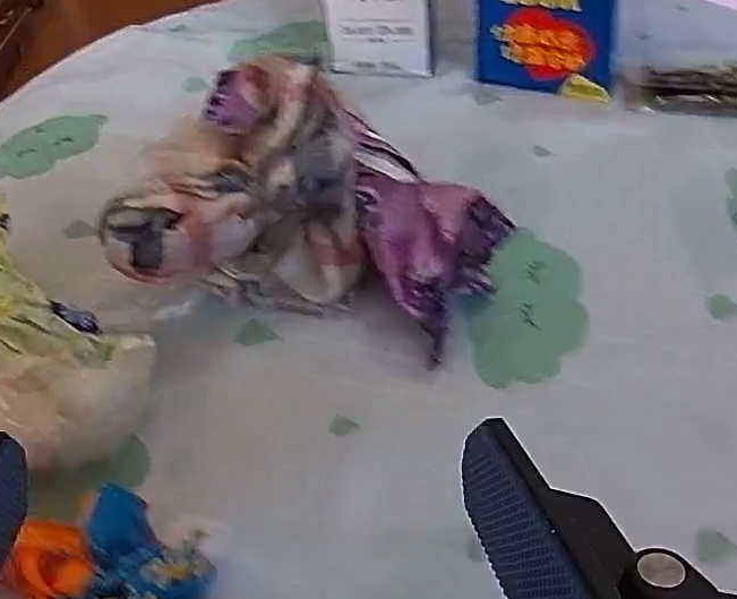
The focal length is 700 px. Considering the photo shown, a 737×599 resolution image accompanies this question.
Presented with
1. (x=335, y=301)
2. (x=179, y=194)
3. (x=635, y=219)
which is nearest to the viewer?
(x=179, y=194)

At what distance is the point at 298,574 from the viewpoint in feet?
0.553

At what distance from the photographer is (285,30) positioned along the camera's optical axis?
1.291 feet

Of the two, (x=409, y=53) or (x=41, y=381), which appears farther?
(x=409, y=53)

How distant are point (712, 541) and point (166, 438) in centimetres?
16.0

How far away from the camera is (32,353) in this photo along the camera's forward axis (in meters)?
0.184

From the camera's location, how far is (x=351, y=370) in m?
0.217

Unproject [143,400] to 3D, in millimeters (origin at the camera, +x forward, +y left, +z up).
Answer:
(192, 64, -30)

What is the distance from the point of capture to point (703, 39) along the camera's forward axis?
35.9 cm

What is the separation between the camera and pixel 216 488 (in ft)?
0.616

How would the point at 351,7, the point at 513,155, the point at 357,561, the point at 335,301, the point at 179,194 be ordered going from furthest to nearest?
the point at 351,7 > the point at 513,155 > the point at 335,301 > the point at 179,194 > the point at 357,561

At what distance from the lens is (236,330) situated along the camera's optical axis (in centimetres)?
23.1

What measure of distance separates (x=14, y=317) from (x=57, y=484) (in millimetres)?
51

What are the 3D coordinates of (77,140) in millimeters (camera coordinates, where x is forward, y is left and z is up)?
(319, 143, 79)

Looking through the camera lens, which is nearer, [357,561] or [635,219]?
[357,561]

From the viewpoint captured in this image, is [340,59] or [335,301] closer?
[335,301]

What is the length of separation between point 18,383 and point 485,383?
136 mm

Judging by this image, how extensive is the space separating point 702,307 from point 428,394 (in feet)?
0.339

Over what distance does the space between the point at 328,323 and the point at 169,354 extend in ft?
0.176

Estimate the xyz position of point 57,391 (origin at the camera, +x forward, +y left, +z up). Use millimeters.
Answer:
(178, 85, -26)

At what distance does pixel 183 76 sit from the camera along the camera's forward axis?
0.356 metres

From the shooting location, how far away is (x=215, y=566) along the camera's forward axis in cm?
17.0

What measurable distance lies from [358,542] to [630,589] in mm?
108
